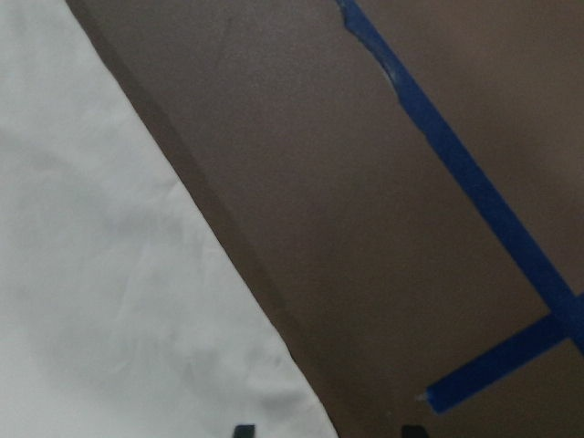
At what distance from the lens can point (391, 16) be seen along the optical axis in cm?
17.6

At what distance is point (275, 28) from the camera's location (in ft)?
0.604

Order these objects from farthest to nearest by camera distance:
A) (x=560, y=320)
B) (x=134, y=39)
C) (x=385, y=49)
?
(x=134, y=39) → (x=385, y=49) → (x=560, y=320)

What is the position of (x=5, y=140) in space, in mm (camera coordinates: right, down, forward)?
(-135, -36, 197)

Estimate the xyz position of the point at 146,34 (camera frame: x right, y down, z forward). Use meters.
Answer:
(-0.068, -0.085, 0.194)

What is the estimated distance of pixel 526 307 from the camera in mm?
153

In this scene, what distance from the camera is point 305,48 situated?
181 mm

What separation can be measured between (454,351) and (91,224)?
0.157 meters

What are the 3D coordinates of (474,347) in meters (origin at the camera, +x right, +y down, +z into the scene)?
(0.066, 0.047, 0.154)

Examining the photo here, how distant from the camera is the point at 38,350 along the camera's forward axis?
7.10 inches

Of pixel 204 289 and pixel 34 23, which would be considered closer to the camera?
pixel 204 289

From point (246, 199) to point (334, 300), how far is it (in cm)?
5.5

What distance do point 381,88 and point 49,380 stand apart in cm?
18.5

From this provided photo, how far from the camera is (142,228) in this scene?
18.0 cm

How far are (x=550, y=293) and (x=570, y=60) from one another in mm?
89

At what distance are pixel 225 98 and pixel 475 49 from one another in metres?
0.105

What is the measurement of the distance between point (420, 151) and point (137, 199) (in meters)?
0.120

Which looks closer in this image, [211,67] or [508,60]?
[508,60]

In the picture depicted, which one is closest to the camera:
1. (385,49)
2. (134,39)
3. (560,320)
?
(560,320)

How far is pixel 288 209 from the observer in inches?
6.80

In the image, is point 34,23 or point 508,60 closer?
point 508,60

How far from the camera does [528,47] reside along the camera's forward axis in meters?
0.165

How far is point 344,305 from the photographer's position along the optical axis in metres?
0.164
